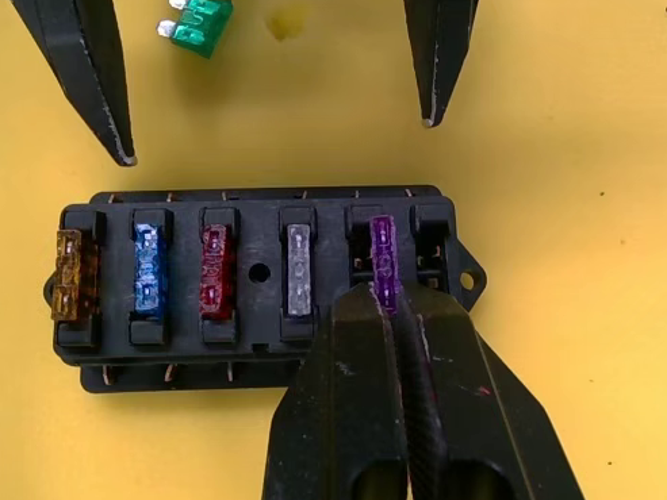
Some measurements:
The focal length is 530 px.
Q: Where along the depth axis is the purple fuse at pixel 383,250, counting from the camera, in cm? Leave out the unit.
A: 10.7
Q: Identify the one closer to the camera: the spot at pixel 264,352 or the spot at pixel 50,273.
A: spot at pixel 264,352
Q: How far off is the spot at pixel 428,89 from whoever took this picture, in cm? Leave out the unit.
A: 12.5
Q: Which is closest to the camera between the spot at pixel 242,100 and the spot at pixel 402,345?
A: spot at pixel 402,345
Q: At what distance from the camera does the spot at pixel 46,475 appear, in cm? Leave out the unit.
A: 13.1
